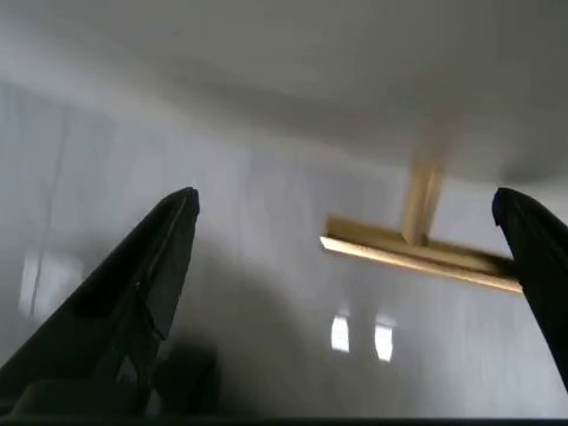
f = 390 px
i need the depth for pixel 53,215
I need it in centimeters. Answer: 56.1 cm
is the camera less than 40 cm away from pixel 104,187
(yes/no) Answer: No
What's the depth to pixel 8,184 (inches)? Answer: 22.4 in
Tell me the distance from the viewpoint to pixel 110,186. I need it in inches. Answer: 21.1 in
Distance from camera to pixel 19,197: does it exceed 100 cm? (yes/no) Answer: No
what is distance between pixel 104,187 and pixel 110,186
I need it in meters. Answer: 0.009 m
